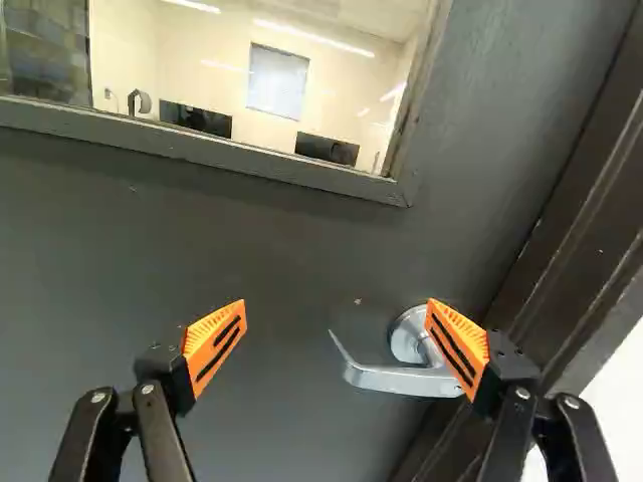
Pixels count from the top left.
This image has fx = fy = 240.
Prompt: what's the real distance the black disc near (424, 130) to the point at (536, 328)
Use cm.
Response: No black disc in view, so I can't say.

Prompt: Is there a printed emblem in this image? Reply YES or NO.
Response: NO.

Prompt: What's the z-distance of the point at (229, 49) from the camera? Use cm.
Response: 17.4 cm or so.

